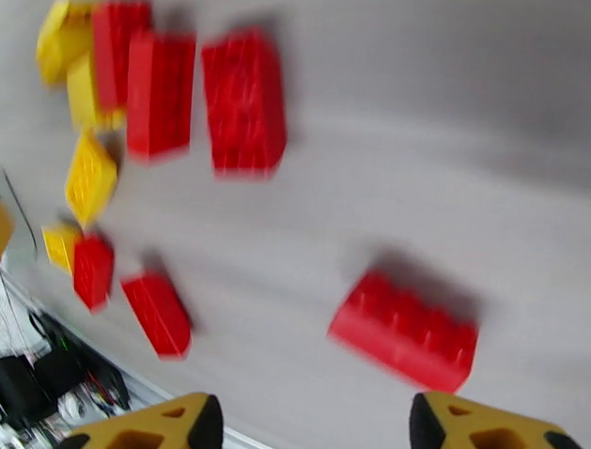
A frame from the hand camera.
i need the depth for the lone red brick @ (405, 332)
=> ~15.2 cm
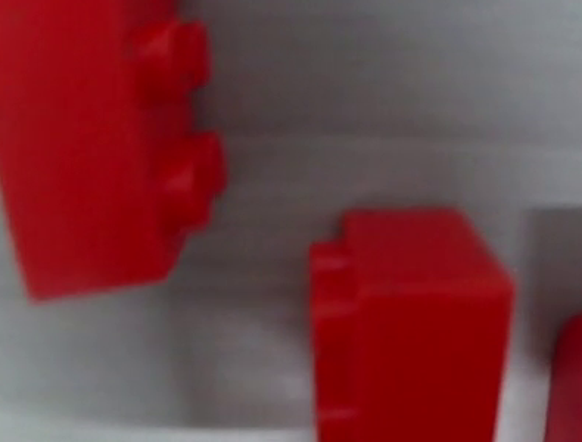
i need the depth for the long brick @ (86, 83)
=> ~6.1 cm
